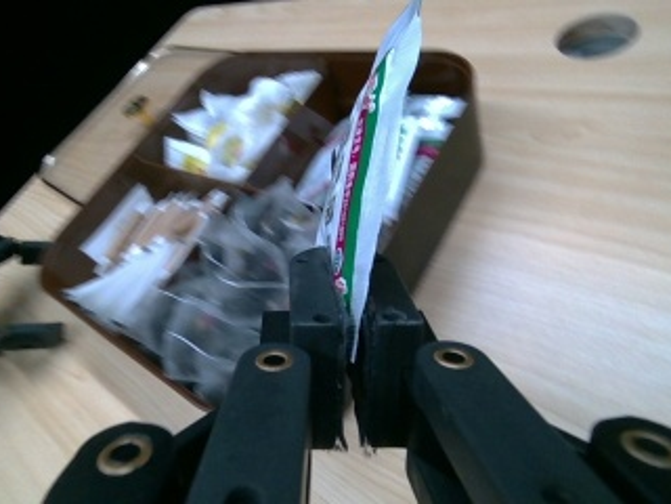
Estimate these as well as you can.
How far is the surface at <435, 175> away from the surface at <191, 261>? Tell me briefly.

distance from the surface at <435, 175> to the surface at <191, 261> is roughly 15.4 centimetres

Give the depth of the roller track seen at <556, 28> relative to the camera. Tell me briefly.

No roller track in view, so I can't say.

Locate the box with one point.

<458, 158>

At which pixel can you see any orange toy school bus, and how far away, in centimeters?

I can't spot any orange toy school bus.

